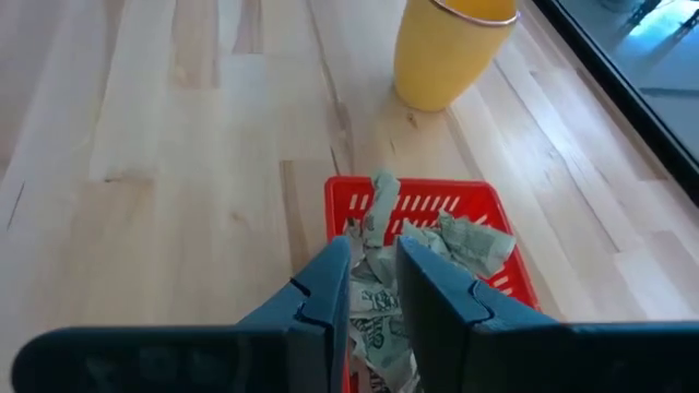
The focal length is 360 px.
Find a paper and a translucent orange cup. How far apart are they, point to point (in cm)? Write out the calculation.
Paper: at (482, 246), depth ≈ 21.3 cm
Translucent orange cup: at (454, 31), depth ≈ 26.4 cm
Offset in the image plane ≈ 15.3 cm
Depth offset = 26.4 - 21.3 = 5.1 cm
Total distance = sqrt(offset in the image plane^2 + depth offset^2) = sqrt(15.3^2 + 5.1^2) = 16.1 cm
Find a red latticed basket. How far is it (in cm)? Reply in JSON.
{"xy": [466, 198], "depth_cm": 23.6}
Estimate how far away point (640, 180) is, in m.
0.356
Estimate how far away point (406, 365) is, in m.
0.179
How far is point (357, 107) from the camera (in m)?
0.329
